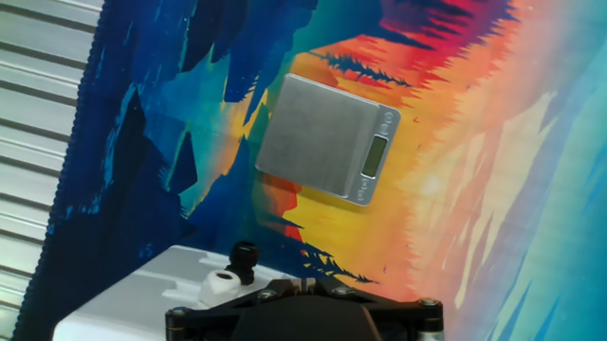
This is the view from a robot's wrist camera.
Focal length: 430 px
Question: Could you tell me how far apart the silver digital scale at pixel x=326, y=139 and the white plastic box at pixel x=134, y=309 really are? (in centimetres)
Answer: 21.7 cm.

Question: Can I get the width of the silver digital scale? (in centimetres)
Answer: 11.5 cm.

